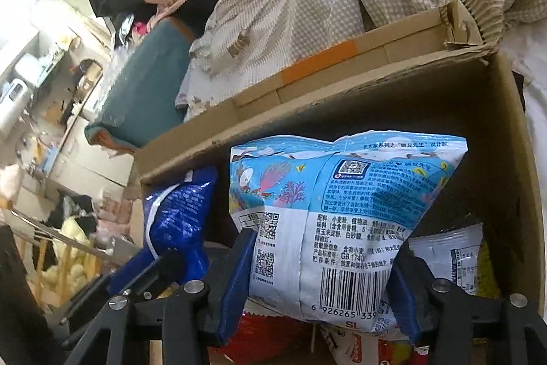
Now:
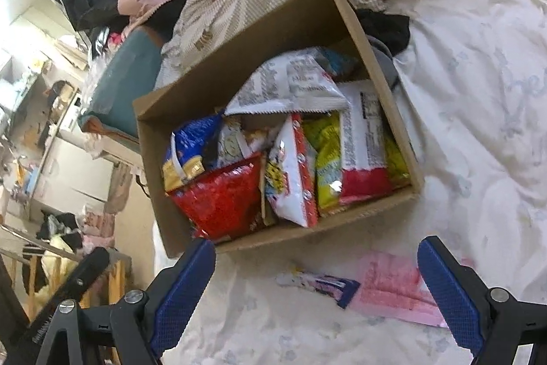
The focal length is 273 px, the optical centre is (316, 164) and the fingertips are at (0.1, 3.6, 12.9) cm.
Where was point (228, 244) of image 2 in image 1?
out of view
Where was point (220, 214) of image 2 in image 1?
[245, 339]
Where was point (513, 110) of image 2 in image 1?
out of view
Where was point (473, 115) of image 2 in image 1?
out of view
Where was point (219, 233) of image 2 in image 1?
[244, 359]
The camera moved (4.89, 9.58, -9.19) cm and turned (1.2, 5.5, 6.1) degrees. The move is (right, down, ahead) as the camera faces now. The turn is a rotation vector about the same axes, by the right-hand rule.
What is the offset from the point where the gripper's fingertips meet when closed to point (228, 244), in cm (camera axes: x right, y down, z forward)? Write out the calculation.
In image 1: out of view, so can't triangulate
Estimated depth ≈ 25.3 cm
Right of the camera ≈ -8.8 cm
Down from the camera ≈ 7.9 cm
From the fingertips = (right, down, depth) − fingertips = (-8.8, 7.9, 25.3) − (0.1, 3.6, 12.9) = (-8.9, 4.3, 12.4) cm
Is that point where the fingertips would close? no
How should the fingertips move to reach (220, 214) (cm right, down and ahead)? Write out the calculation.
In image 1: (245, 339)
Lens distortion: too large to triangulate
Estimated depth ≈ 25.1 cm
Right of the camera ≈ -9.4 cm
Down from the camera ≈ 4.8 cm
From the fingertips = (right, down, depth) − fingertips = (-9.4, 4.8, 25.1) − (0.1, 3.6, 12.9) = (-9.5, 1.2, 12.2) cm
Is that point where the fingertips would close? no
